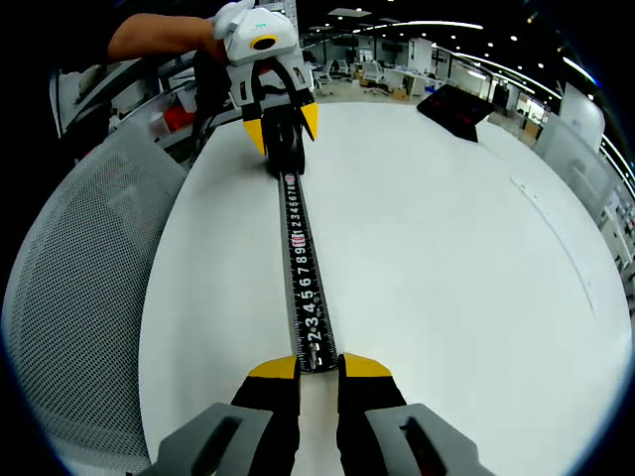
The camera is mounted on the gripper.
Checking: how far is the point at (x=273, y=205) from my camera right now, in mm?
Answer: 219 millimeters, roughly.
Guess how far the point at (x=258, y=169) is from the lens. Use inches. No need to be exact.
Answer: About 11 inches from the camera.
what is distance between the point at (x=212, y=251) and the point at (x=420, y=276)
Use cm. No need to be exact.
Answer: Looks like 19 centimeters.
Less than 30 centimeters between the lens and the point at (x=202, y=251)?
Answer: Yes
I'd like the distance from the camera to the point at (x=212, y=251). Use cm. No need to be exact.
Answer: Close to 19 centimeters.
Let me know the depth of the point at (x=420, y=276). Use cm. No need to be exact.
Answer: Maybe 16 centimeters.
